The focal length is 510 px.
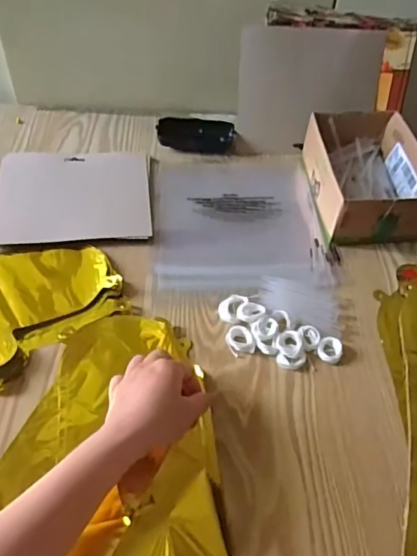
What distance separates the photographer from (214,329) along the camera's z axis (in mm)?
540

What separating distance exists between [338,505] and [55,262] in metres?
0.389

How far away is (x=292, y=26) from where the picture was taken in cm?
70.7

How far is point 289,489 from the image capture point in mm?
430

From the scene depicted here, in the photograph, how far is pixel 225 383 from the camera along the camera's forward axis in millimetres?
495

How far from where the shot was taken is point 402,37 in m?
0.700

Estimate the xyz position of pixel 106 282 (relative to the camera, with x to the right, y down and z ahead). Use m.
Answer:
(-0.112, 0.005, 0.557)

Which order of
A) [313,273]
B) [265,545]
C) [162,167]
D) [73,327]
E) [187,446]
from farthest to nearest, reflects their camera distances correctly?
1. [162,167]
2. [313,273]
3. [73,327]
4. [187,446]
5. [265,545]

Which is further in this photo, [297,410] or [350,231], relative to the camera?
[350,231]

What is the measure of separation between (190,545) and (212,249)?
332mm

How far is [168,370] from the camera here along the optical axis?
0.426m

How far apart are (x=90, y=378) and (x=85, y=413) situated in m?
0.036

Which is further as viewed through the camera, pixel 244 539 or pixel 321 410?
pixel 321 410

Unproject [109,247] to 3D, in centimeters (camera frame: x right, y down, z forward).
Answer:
(-12.0, -3.7, 61.4)

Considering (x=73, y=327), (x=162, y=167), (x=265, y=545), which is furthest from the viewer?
(x=162, y=167)

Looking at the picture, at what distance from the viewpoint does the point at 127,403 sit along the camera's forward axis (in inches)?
15.63

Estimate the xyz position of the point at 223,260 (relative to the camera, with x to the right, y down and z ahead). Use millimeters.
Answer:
(18, -20, 605)

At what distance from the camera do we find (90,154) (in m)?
0.726

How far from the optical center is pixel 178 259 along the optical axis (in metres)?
0.602

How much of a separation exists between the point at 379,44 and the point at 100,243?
1.537 feet

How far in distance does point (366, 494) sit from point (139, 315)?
0.924 ft

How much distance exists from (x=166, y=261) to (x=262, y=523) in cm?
30.5

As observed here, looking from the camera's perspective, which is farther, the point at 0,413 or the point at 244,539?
the point at 0,413
